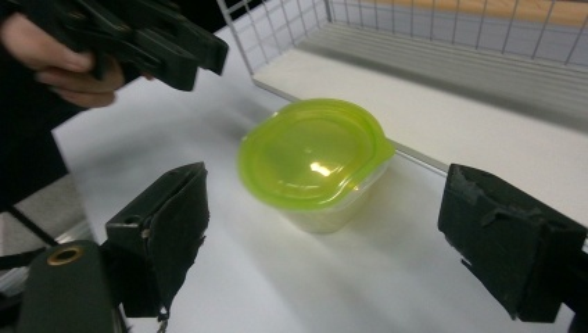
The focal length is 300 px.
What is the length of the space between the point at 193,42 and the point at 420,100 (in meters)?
0.205

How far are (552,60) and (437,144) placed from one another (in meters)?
0.145

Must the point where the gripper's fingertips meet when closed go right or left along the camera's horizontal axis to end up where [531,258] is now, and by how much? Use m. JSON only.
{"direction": "right", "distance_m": 0.041}

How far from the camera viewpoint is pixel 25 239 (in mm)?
1340

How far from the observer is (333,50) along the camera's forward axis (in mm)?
384

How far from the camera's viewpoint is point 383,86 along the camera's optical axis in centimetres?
31.1

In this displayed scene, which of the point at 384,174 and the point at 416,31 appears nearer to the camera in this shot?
the point at 384,174

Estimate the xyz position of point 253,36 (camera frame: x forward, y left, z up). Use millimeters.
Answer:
(509, 68, 219)

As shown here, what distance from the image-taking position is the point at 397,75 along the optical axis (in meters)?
0.317

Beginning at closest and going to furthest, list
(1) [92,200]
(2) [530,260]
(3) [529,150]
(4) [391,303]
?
1. (2) [530,260]
2. (4) [391,303]
3. (3) [529,150]
4. (1) [92,200]

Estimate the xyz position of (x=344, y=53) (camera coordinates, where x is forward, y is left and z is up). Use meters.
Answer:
(0.374, -0.064, 0.140)

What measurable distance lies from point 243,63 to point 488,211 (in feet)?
1.434

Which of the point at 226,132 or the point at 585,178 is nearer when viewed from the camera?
the point at 585,178

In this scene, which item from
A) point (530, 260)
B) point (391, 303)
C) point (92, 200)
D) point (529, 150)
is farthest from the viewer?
point (92, 200)

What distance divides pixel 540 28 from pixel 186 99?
0.434m

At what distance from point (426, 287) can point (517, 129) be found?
0.146 meters

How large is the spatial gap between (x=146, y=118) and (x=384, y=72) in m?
0.323

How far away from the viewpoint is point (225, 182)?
11.77 inches

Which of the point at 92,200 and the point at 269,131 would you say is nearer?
the point at 269,131

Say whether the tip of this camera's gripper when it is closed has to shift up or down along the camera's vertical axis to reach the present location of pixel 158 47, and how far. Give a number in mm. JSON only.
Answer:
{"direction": "up", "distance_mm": 78}

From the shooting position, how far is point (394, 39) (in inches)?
14.32

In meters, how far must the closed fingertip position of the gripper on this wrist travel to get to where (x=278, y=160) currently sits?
0.107

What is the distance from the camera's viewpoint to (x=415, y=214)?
225 mm

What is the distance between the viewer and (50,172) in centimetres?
125.9

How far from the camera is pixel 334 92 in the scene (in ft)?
1.070

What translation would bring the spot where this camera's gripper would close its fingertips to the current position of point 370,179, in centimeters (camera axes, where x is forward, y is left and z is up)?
(7.5, -4.0, -0.2)

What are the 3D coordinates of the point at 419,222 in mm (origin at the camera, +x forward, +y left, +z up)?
(220, -92, -41)
